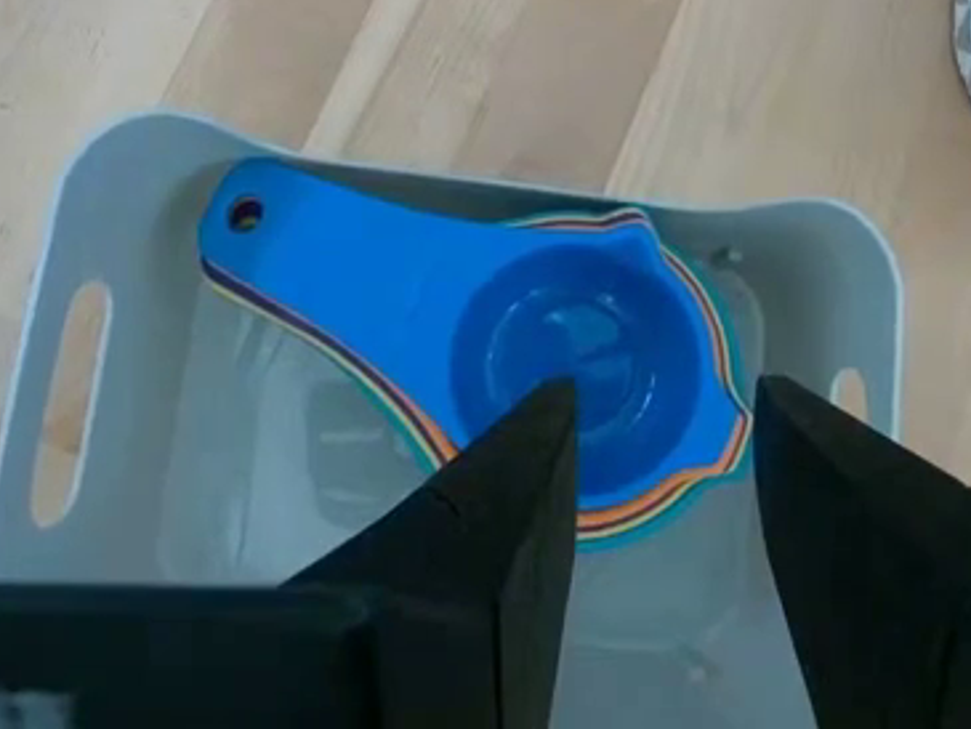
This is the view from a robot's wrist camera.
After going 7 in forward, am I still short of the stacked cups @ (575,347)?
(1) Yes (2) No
(2) No
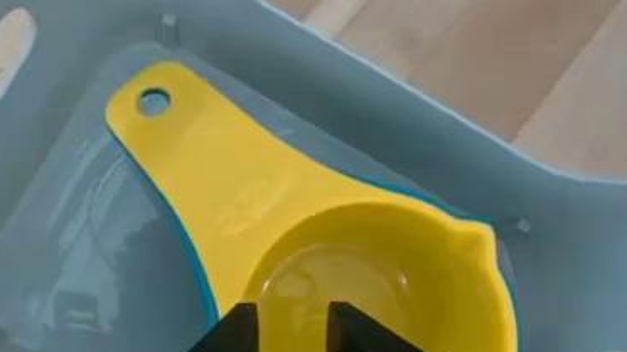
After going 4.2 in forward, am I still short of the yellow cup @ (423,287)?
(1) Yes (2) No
(2) No
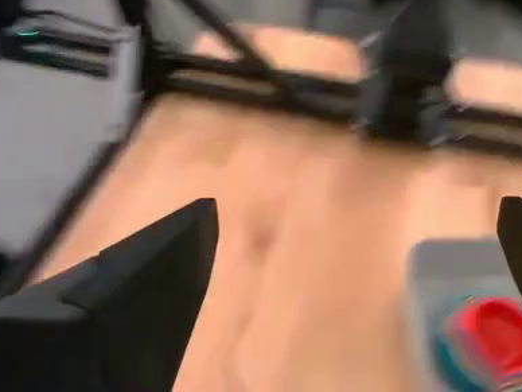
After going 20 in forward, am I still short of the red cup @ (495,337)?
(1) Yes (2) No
(2) No
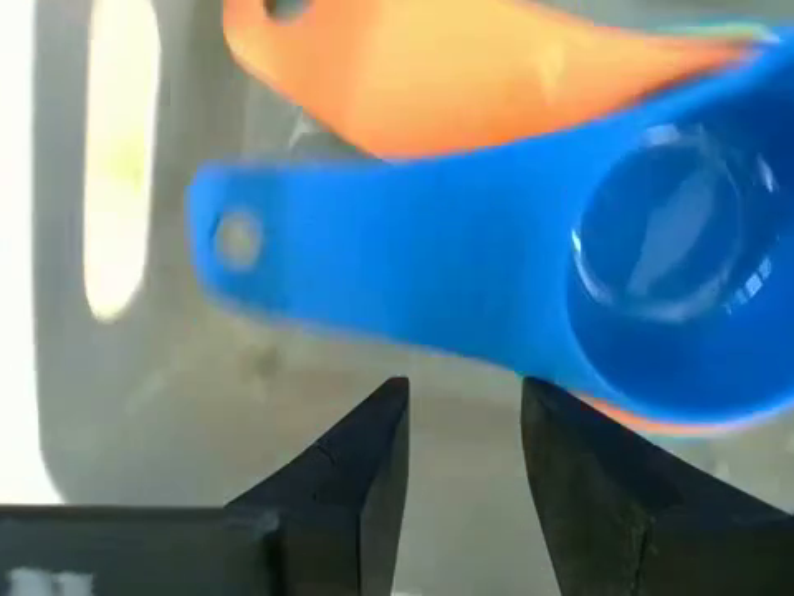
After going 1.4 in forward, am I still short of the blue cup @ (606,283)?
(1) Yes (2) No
(2) No
